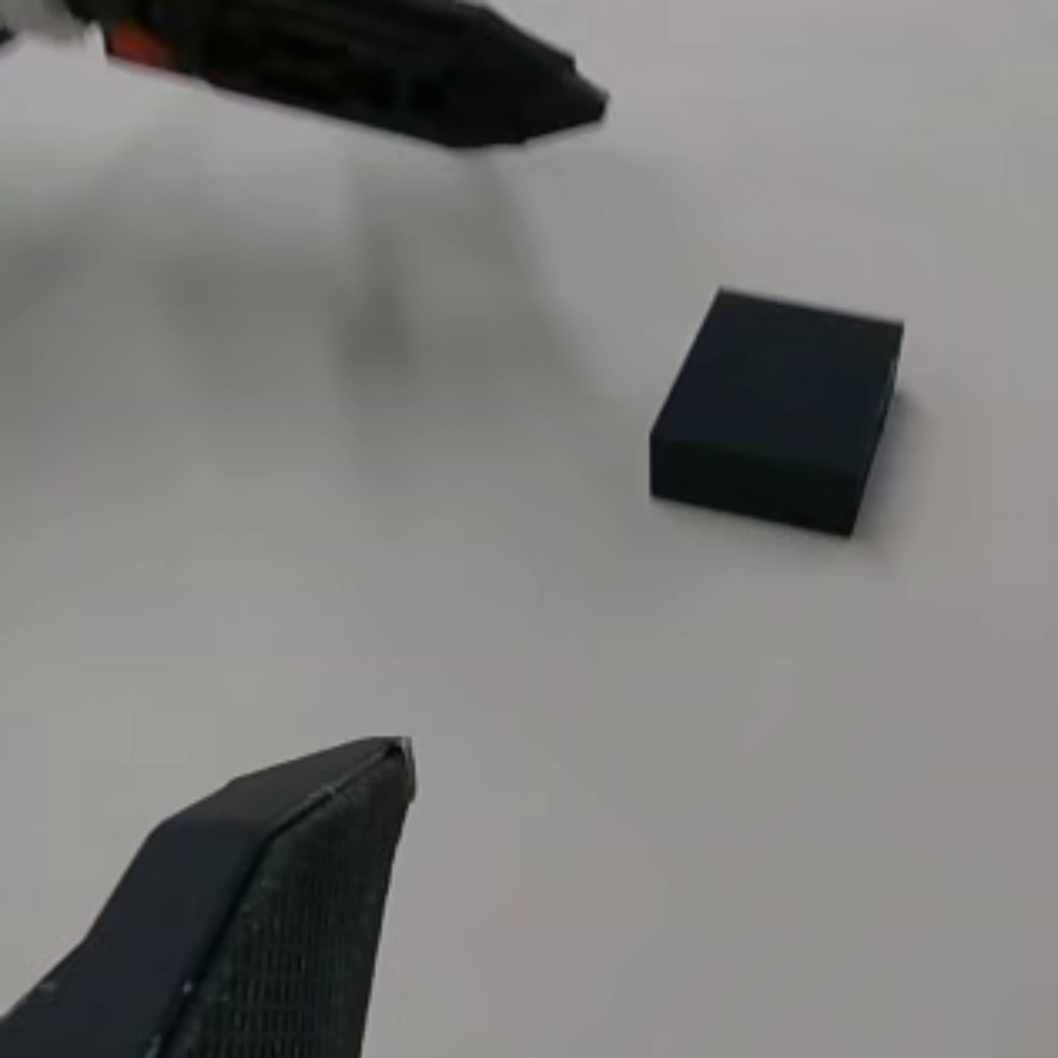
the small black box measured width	4.4 centimetres
